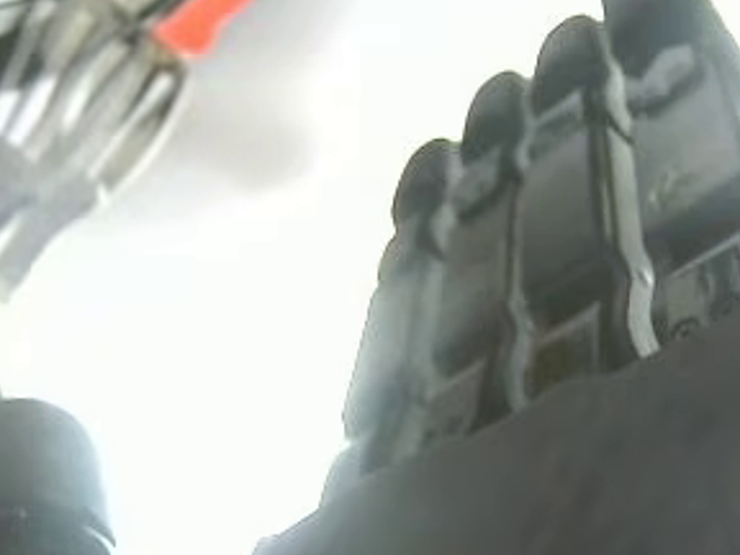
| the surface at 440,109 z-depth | 46.3cm |
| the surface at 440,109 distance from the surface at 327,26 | 7.6cm |
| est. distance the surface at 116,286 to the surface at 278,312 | 9.5cm |
